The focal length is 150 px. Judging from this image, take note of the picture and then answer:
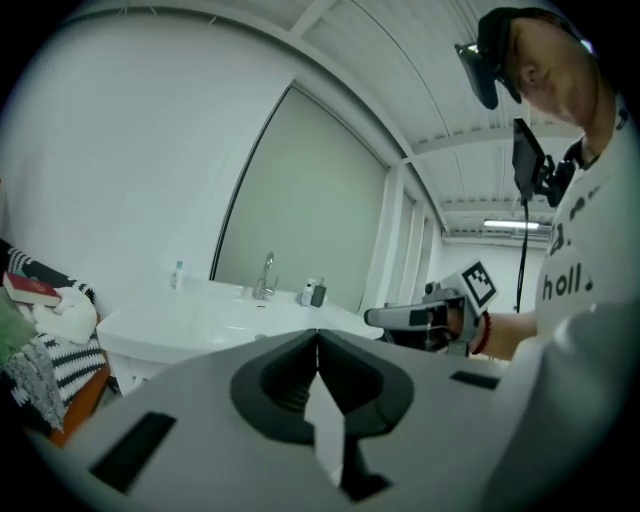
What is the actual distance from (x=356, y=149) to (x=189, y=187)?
5.298 feet

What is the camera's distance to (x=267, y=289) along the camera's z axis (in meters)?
0.75

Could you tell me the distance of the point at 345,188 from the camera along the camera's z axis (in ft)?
4.56

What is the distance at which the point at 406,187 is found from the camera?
7.035ft

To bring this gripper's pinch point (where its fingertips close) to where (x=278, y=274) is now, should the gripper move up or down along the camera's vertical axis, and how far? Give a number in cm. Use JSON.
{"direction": "down", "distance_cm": 8.3}

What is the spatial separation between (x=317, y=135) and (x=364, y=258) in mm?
1332

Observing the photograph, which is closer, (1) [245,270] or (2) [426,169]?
(1) [245,270]

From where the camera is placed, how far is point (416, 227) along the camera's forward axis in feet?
7.67

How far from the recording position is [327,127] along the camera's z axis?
1.20 metres

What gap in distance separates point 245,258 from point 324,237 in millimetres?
665

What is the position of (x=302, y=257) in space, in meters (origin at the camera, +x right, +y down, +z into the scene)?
(-0.126, 0.013, 1.181)

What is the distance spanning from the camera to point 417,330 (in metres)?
0.15

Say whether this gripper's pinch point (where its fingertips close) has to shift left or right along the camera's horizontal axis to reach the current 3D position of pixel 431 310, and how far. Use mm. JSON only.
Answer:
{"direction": "right", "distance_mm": 130}

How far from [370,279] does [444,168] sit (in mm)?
2102

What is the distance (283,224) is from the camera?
1060 millimetres

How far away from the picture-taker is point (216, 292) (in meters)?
0.62

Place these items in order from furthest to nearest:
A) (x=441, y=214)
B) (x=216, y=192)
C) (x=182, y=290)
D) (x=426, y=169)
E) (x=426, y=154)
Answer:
1. (x=441, y=214)
2. (x=426, y=169)
3. (x=426, y=154)
4. (x=216, y=192)
5. (x=182, y=290)

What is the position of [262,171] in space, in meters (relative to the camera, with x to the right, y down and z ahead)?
(-0.383, -0.579, 0.922)

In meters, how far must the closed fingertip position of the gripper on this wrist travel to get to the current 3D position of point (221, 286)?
0.75

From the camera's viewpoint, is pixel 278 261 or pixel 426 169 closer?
pixel 278 261

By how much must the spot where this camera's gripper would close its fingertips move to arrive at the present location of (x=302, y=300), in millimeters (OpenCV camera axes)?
(-101, 209, 751)

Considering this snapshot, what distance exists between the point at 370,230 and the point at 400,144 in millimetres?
1186

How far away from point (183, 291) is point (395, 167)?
2.47 metres

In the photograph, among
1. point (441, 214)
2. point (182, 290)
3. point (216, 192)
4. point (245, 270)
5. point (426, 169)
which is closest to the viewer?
point (182, 290)

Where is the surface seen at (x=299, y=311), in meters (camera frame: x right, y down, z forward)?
(-0.104, 0.306, 0.796)

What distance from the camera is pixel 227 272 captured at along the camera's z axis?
860mm

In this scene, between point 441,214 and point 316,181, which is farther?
point 441,214
